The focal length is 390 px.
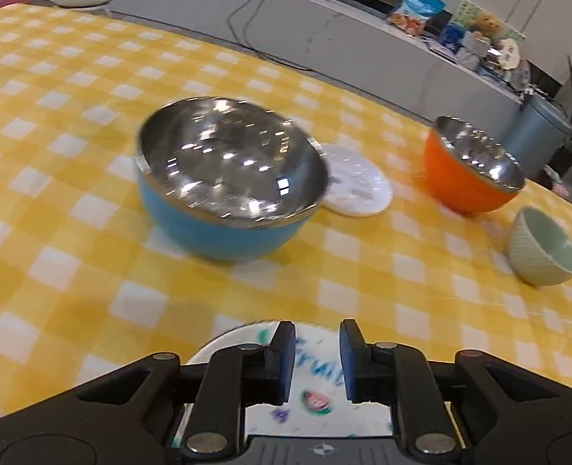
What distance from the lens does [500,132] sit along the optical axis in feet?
5.25

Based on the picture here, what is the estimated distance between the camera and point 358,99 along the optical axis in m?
0.53

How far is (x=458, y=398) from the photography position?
82 mm

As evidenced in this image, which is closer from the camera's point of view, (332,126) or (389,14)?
(332,126)

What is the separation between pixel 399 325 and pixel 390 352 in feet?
0.61

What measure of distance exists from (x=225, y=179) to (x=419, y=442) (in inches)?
9.03

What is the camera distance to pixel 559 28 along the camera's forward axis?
1377 mm

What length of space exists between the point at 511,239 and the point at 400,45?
1365 millimetres

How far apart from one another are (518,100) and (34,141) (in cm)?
185.0

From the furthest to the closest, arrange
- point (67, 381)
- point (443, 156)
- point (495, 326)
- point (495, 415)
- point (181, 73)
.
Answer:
point (181, 73) > point (443, 156) > point (495, 326) > point (67, 381) > point (495, 415)

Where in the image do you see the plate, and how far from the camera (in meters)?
(315, 398), 0.199 meters

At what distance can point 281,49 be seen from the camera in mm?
1544

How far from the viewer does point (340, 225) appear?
32.7 cm

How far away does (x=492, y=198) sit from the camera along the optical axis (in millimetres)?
358

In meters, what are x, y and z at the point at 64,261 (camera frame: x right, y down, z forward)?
(-0.142, 0.018, 0.220)

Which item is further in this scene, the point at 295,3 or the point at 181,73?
the point at 295,3

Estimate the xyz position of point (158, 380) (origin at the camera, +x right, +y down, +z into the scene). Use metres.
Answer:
(-0.029, 0.033, 0.080)

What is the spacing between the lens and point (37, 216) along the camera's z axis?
234mm
